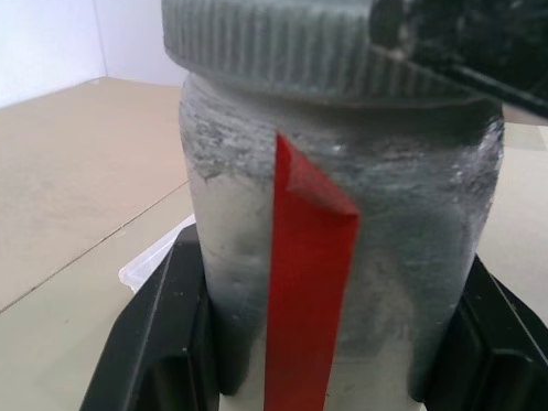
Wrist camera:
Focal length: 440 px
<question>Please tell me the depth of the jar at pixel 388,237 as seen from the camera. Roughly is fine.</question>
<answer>2 in</answer>
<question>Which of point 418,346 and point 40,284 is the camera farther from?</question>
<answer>point 40,284</answer>
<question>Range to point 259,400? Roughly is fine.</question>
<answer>3 in</answer>
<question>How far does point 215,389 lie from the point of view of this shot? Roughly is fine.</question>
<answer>3 in</answer>
